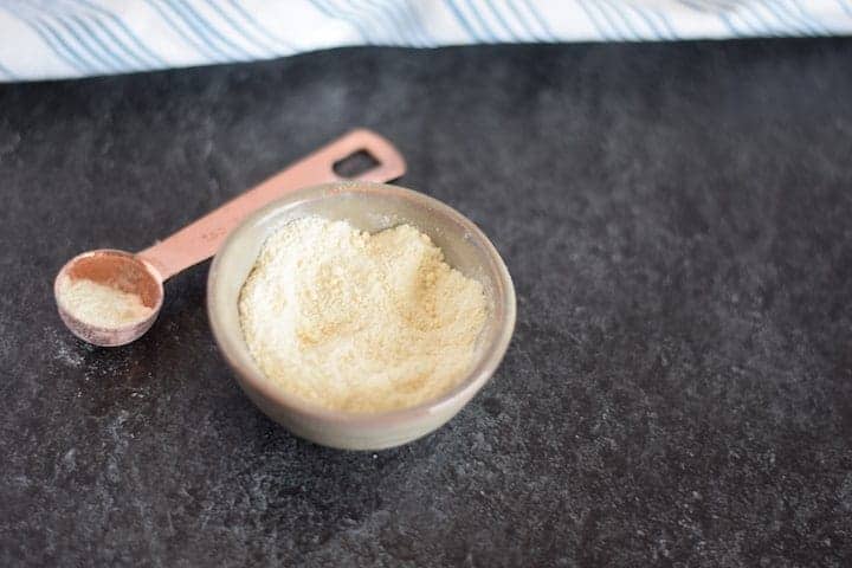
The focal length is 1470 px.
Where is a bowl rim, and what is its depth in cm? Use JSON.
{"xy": [361, 417], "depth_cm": 36.4}
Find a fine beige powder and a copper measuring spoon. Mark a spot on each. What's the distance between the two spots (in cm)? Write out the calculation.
Fine beige powder: pixel (360, 316), depth: about 40.2 cm
Copper measuring spoon: pixel (207, 236), depth: about 43.1 cm
Difference across the image: about 5.2 cm
Depth difference = 43.1 - 40.2 = 2.9 cm
Distance = sqrt(difference across the image^2 + depth difference^2) = sqrt(5.2^2 + 2.9^2) = 6.0 cm
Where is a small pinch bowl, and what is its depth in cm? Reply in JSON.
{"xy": [370, 219], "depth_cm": 41.8}
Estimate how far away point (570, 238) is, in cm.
47.2
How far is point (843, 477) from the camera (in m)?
0.419
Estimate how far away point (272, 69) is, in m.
0.511
